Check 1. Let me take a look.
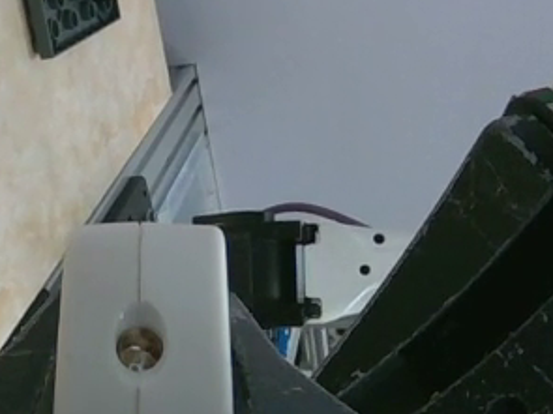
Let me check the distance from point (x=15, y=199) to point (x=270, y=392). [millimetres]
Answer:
Approx. 397mm
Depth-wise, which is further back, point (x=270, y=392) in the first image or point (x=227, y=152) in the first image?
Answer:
Point (x=227, y=152) in the first image
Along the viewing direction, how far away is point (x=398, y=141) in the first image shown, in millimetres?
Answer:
Approx. 829mm
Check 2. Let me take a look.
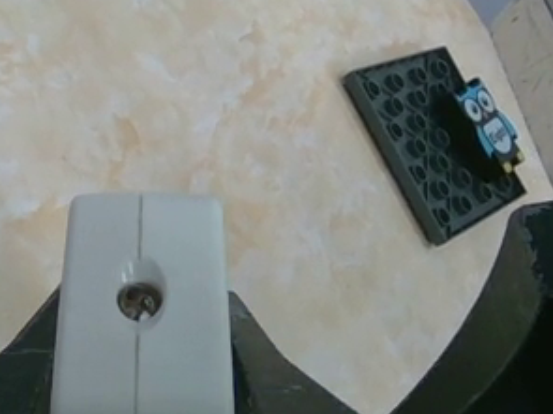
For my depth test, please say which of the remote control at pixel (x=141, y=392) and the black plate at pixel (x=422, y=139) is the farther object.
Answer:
The black plate
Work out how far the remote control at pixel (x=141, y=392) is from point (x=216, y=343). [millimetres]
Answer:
Approx. 10mm
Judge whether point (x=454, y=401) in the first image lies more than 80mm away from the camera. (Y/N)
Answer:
Y
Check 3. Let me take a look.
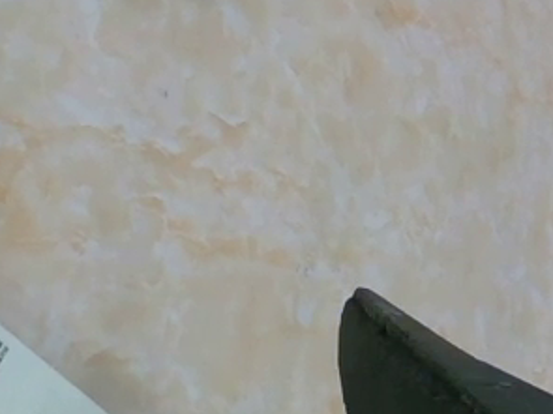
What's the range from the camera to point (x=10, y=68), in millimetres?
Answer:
Approx. 295mm
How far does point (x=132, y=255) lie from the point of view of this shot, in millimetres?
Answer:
Approx. 334mm
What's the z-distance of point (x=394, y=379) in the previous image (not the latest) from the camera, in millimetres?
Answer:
Approx. 480mm
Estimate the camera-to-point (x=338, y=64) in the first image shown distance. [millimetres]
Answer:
Approx. 796mm
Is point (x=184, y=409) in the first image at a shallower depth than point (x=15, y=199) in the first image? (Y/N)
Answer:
Y
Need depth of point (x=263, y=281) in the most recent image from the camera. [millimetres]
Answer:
Approx. 397mm
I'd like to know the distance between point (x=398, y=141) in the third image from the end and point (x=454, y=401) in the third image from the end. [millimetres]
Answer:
Approx. 667mm
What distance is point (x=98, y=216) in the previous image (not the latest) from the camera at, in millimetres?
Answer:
Approx. 97mm
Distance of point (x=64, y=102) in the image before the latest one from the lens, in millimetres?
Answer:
Approx. 396mm
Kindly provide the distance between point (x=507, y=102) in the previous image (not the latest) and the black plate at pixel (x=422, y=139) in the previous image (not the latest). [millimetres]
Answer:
Approx. 169mm
